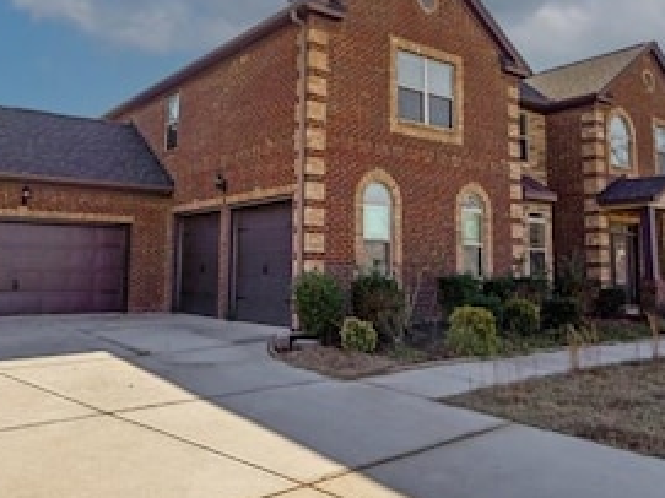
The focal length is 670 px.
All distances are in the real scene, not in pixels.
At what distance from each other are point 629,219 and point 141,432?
17717 millimetres

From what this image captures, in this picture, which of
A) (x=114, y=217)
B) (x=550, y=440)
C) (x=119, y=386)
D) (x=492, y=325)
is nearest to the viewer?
(x=550, y=440)

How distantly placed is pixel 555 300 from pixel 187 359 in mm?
8202

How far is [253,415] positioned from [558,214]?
15795mm

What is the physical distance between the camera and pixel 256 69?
14.5 meters

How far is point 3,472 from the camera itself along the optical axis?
5.00 metres

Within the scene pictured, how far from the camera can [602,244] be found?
64.4 ft

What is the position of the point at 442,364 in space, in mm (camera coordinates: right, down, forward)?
(1659, 1697, 10383)

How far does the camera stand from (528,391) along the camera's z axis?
842 centimetres

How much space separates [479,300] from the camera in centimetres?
1373

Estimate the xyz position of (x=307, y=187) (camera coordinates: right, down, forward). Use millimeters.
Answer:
(-477, -1215, 12810)

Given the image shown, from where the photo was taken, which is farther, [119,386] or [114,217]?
[114,217]

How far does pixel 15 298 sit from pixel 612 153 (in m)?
16.9

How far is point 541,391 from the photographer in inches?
332

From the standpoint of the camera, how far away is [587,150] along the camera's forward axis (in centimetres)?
1981

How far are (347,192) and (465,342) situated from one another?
12.4 ft

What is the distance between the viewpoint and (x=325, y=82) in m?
13.1

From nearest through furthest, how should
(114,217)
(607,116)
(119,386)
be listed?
1. (119,386)
2. (114,217)
3. (607,116)

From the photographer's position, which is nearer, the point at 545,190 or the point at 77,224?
the point at 77,224

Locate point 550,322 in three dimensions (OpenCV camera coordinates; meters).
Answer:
(4.57, 1.49, 14.41)

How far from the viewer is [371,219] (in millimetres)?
13774

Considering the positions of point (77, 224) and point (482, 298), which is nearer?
point (482, 298)

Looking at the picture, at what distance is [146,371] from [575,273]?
10.2 metres
